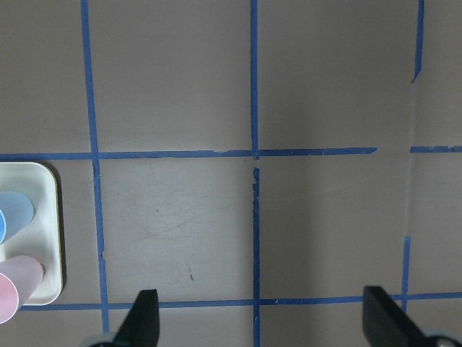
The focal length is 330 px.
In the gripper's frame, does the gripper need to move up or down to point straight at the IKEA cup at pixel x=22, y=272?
You'd move down.
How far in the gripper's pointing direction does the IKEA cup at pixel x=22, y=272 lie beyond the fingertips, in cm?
29.3 cm from the fingertips.
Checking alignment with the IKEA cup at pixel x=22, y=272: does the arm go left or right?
Left, I think.
